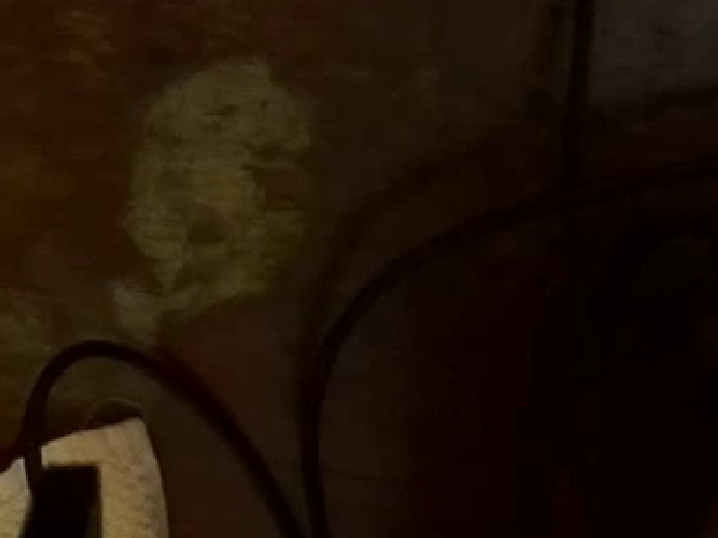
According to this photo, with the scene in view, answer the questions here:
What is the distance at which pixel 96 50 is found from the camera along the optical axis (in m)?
0.354

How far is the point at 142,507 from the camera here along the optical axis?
0.408m

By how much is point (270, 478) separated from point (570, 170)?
0.136 meters

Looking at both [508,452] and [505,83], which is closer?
[505,83]

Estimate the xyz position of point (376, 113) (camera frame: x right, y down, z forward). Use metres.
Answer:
(0.004, -0.043, 0.370)

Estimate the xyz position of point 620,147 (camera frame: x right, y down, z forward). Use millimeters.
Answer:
(73, -34, 383)

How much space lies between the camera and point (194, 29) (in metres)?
0.354

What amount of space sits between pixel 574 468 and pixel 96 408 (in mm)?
148

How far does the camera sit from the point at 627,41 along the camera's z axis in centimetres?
37.0

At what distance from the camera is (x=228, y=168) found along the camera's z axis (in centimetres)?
37.2

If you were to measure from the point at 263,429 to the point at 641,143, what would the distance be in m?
0.143

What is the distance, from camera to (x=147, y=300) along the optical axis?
387mm

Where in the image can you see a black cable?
[311, 440]

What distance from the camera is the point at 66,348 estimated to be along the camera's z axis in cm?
39.1

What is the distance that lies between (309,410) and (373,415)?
0.068 feet

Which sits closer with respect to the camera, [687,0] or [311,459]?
[687,0]

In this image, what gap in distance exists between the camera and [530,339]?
0.405 metres

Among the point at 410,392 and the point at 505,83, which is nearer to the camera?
the point at 505,83
